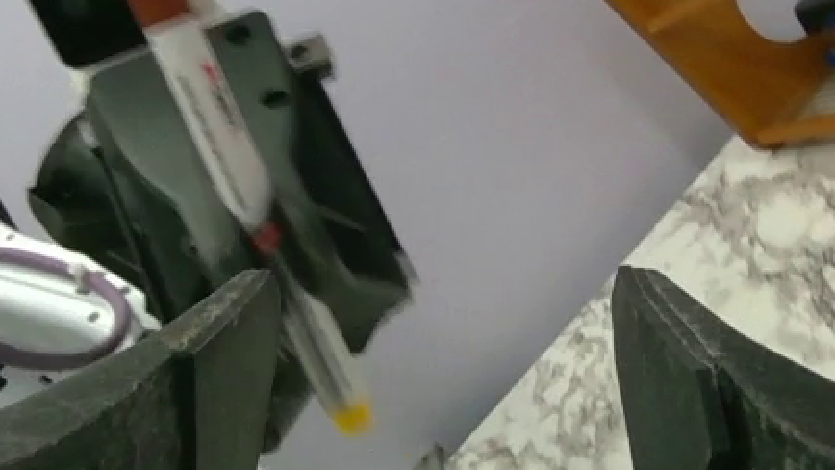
1. what side of the pen at (x=172, y=10) is the gripper on, horizontally speaking, in this image?
A: left B: right
B
2. Will moving the gripper forward by 2.3 cm undershoot the pen at (x=172, y=10) at the fingertips?
A: No B: Yes
B
